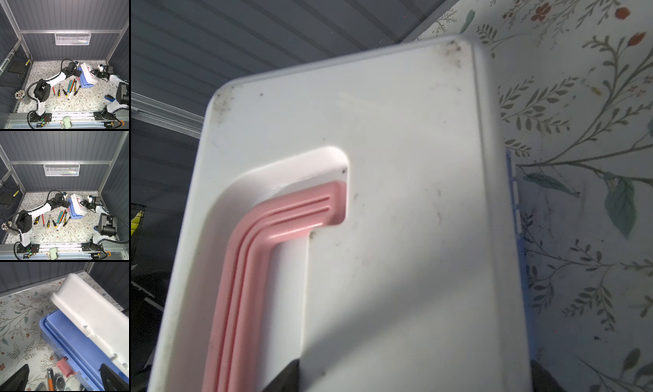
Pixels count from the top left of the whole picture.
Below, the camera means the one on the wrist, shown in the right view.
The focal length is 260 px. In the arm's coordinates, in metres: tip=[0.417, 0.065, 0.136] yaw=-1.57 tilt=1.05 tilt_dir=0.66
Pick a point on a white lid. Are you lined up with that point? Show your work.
White lid: pixel (400, 250)
Where the gripper would land, going straight down: (412, 375)
Gap right in the image ~ 0.013 m, after correcting for the viewing angle (in raw pixels, the point is left of the landing spot)
Gap up in the image ~ 0.039 m
Image right, in the arm's axes = (cos(yaw), sin(yaw)) = (cos(-1.57), sin(-1.57)) = (0.001, -1.000)
Image up, in the arm's axes = (-sin(yaw), cos(yaw)) = (1.000, 0.001)
Move = gap right * image right + gap up * image up = 0.013 * (0.001, -1.000) + 0.039 * (1.000, 0.001) = (0.039, -0.013) m
New position = tip + move = (0.417, 0.065) + (0.039, -0.013) = (0.456, 0.052) m
Length of the move = sqrt(0.039**2 + (-0.013)**2) = 0.041 m
Lined up (within 0.02 m)? 0.041 >= 0.02, so no
